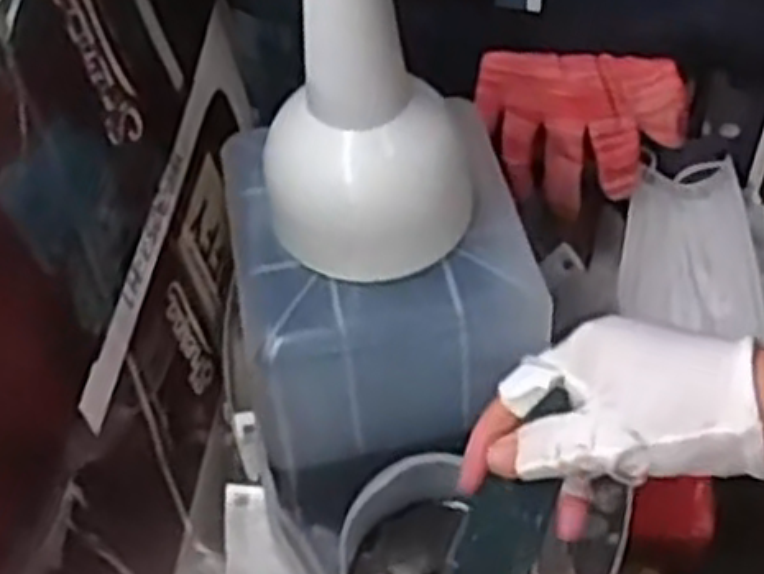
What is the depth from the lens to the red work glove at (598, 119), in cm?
64.7
